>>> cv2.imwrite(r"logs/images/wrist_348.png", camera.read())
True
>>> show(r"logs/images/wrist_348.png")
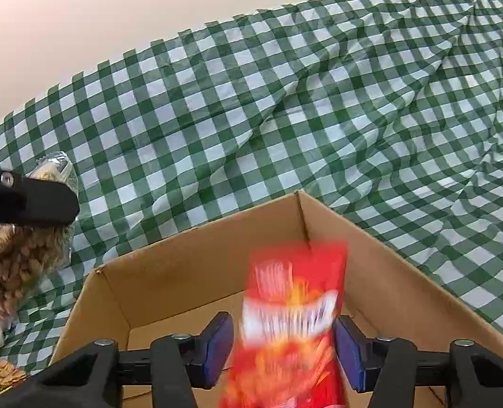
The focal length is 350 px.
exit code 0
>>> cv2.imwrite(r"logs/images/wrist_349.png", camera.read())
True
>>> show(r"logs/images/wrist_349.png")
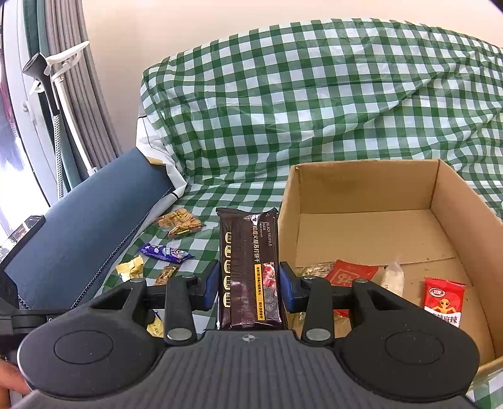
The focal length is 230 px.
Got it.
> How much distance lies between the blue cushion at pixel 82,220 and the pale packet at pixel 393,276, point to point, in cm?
51.2
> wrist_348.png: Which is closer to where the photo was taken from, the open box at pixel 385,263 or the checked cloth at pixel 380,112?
open box
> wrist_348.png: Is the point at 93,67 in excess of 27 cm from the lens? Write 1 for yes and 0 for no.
1
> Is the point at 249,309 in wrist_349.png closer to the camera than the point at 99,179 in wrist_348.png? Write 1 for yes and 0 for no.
1
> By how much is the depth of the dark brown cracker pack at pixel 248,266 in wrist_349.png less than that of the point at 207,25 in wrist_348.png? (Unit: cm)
55.4
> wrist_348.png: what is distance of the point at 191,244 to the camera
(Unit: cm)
41.1
